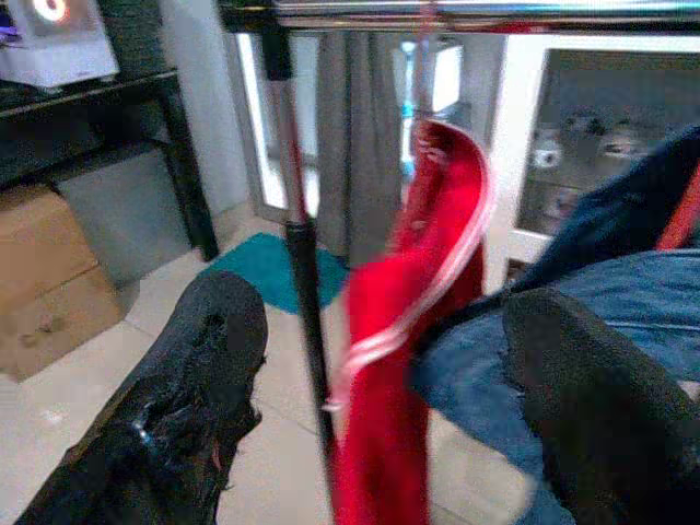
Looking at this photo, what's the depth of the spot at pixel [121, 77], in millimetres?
~1124 millimetres
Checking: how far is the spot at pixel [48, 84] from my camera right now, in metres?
~1.00 metres
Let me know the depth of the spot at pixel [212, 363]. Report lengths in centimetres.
~7 centimetres
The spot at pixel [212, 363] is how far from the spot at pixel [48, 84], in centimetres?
~122 centimetres
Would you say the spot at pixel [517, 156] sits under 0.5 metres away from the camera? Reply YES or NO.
NO
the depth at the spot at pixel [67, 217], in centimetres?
~110 centimetres
